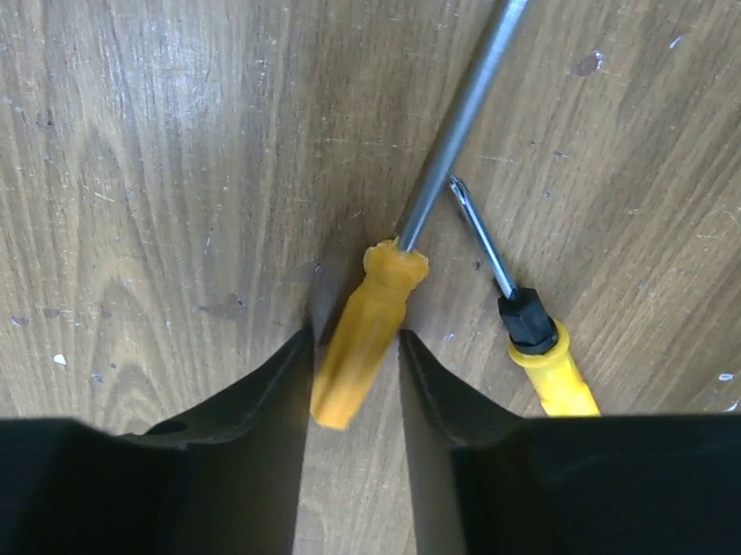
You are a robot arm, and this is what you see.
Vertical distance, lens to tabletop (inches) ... 4.5
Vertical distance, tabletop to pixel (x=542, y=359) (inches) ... 0.7
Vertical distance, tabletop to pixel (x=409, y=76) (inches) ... 0.0
